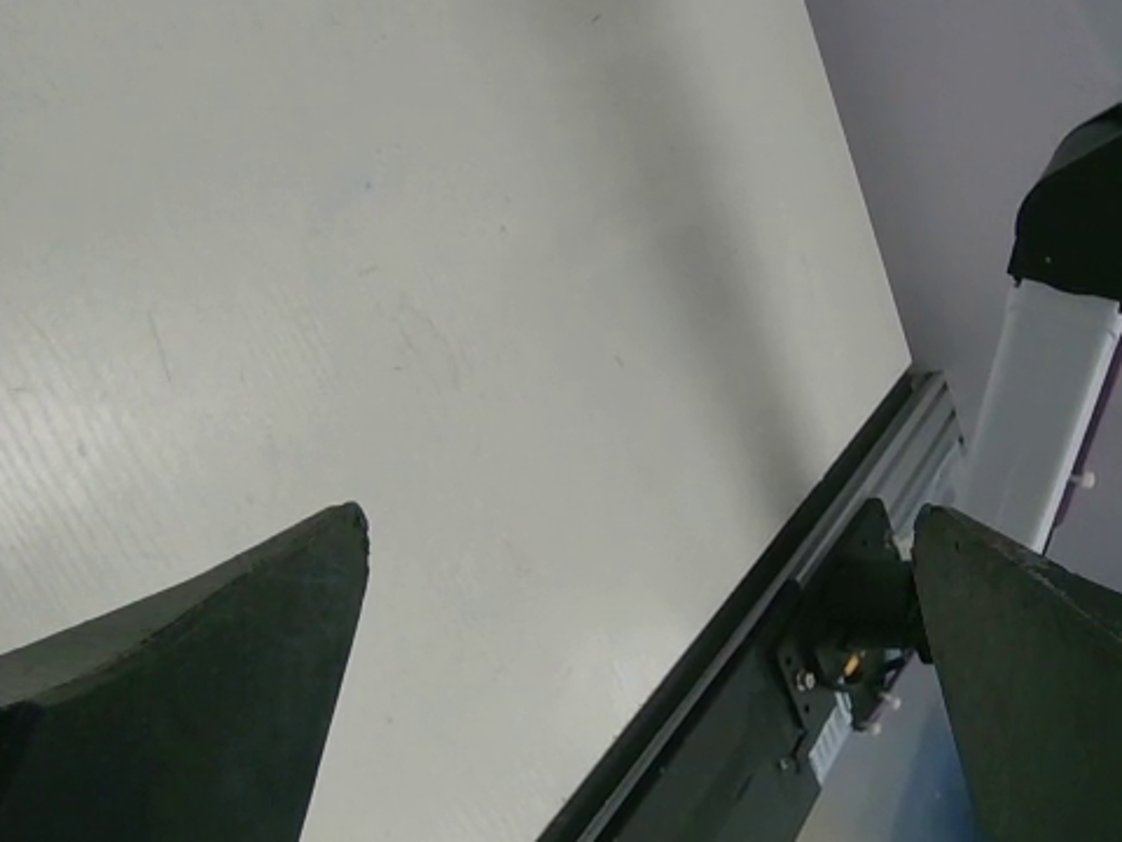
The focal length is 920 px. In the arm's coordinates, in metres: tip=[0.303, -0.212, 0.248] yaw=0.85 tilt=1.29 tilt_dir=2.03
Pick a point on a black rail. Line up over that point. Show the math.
Black rail: at (714, 712)
Spot straight below the gripper: (62, 566)
Gap right in the image ≈ 0.353 m
Gap up in the image ≈ -0.070 m
Image right, in the arm's axes = (cos(yaw), sin(yaw)) = (cos(0.85), sin(0.85)) = (0.660, 0.751)
Image up, in the arm's axes = (-sin(yaw), cos(yaw)) = (-0.751, 0.660)
Move = gap right × image right + gap up × image up = 0.353 × (0.660, 0.751) + (-0.070) × (-0.751, 0.660) = (0.286, 0.219) m
Goal = tip + move = (0.303, -0.212) + (0.286, 0.219) = (0.589, 0.007) m
Length of the move = √(0.286² + 0.219²) = 0.360 m
Lined up before moving (within 0.02 m)? 0.360 ≥ 0.02, so no
